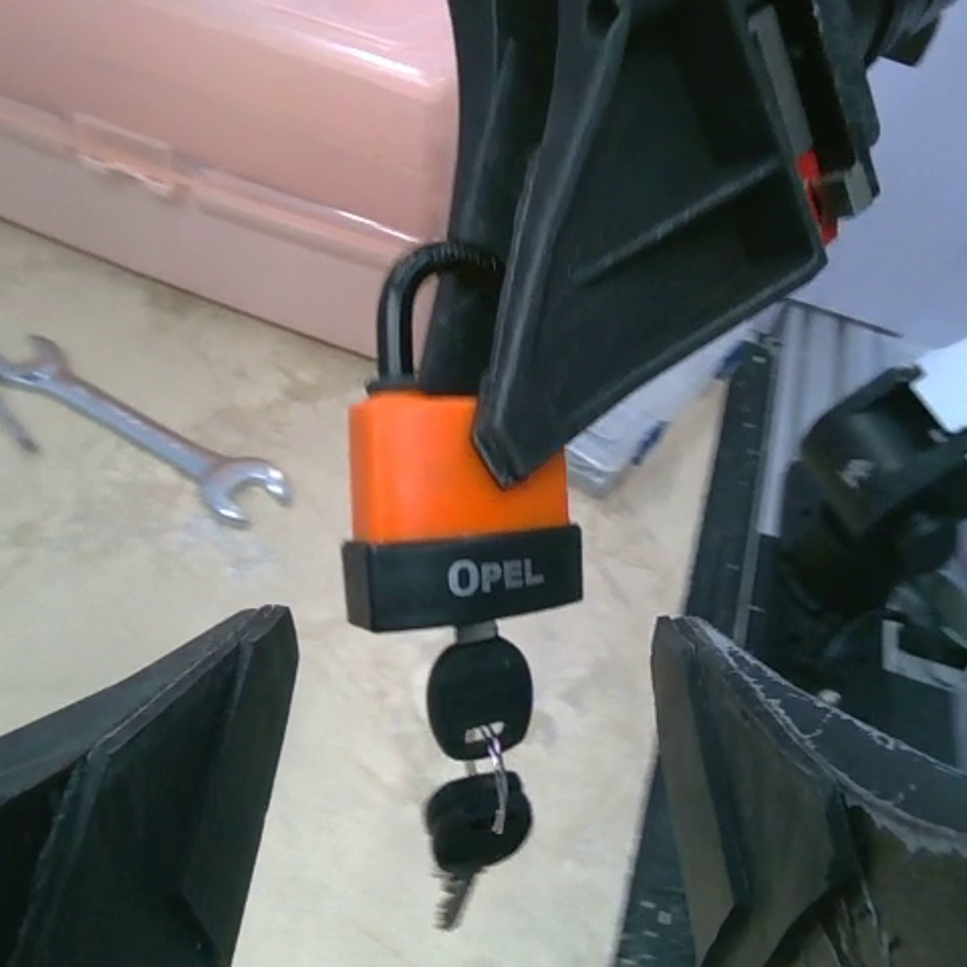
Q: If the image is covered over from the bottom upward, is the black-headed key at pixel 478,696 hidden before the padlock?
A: yes
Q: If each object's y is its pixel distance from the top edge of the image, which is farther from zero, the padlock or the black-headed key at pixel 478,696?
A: the black-headed key
